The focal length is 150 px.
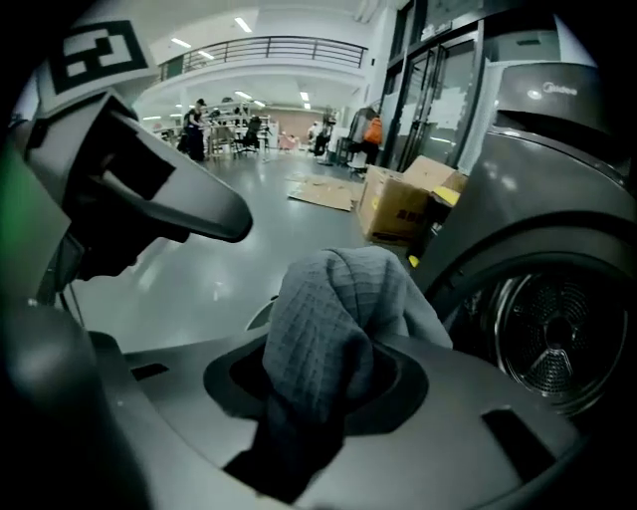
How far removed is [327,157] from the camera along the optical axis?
154.41 inches

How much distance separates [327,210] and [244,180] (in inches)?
49.26

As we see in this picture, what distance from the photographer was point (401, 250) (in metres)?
1.085

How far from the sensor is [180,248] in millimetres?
746

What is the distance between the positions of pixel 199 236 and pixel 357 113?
3.392 m

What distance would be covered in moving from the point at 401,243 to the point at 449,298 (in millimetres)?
1028

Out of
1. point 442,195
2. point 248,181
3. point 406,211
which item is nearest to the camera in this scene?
point 442,195

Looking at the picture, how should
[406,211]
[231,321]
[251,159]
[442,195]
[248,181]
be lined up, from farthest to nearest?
1. [251,159]
2. [248,181]
3. [406,211]
4. [442,195]
5. [231,321]

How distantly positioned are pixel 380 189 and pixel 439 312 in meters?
0.878

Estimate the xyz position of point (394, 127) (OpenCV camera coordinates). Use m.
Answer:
(1.329, -2.133, 1.987)

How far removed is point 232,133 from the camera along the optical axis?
7.164 feet

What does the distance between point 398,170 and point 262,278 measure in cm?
236.5

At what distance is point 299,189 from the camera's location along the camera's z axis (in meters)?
1.705

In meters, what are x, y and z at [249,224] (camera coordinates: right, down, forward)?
(-0.037, -0.014, 0.075)

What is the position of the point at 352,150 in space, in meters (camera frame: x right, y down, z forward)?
(0.805, -2.286, 3.035)

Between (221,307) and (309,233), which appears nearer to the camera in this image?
(221,307)

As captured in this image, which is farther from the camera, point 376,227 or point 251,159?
point 251,159

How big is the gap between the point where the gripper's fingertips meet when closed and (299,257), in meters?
0.763

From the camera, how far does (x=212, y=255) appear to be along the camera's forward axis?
75.8 cm

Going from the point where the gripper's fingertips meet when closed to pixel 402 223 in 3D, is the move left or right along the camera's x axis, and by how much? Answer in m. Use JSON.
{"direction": "right", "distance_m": 0.624}

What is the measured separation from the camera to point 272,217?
114.5 centimetres

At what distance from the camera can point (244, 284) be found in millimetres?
664

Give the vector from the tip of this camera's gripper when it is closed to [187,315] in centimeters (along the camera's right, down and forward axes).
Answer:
(-54.7, 22.5, 38.1)

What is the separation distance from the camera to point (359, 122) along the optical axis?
2327mm

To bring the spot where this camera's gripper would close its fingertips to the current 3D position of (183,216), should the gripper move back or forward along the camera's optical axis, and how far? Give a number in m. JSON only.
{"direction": "back", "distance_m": 0.053}

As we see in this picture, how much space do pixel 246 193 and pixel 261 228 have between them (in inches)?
28.08

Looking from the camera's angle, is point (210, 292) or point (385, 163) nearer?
point (210, 292)
